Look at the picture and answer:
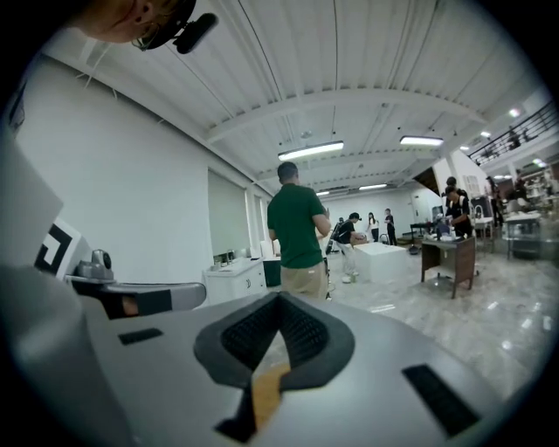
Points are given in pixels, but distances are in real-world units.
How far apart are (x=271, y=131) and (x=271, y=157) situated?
2.702 ft

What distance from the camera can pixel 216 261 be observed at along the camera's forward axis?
6.716ft

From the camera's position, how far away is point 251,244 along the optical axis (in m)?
3.434

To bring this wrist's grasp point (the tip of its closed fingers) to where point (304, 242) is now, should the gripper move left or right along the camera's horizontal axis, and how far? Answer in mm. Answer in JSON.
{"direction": "right", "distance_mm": 175}

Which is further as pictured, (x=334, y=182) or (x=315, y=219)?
(x=334, y=182)

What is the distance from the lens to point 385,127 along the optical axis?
70.48 inches

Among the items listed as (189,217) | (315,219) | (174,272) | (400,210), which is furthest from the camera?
(400,210)

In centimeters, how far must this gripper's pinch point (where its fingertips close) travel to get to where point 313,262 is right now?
86.9

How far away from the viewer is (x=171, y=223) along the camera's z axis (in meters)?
1.250

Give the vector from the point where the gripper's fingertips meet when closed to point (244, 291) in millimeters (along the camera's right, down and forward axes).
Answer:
(-481, 828, 1550)

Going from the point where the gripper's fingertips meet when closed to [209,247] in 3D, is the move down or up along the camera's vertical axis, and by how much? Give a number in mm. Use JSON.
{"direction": "down", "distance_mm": 257}

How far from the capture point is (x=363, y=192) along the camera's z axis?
4405 mm

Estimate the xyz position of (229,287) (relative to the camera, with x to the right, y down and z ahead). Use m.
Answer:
(-0.629, 0.746, 1.462)

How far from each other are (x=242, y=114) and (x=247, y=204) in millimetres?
2254

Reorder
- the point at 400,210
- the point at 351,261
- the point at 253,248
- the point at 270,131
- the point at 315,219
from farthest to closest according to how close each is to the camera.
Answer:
1. the point at 400,210
2. the point at 253,248
3. the point at 351,261
4. the point at 270,131
5. the point at 315,219

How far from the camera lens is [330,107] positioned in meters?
1.501

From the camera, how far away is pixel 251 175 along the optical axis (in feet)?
10.290

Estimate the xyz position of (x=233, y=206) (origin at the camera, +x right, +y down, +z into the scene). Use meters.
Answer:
(-1.064, -0.452, 2.850)

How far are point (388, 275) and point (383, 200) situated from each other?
134.32 inches

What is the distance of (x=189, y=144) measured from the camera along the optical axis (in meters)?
1.545

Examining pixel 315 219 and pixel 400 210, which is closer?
pixel 315 219

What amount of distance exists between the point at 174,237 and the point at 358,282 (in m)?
3.162

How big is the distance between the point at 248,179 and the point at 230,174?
805 millimetres

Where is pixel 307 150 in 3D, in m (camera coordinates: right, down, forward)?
(0.478, -1.348, 2.120)

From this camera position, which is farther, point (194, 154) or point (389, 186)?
point (389, 186)

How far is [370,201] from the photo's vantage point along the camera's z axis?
4337mm

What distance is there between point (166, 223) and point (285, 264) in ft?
4.432
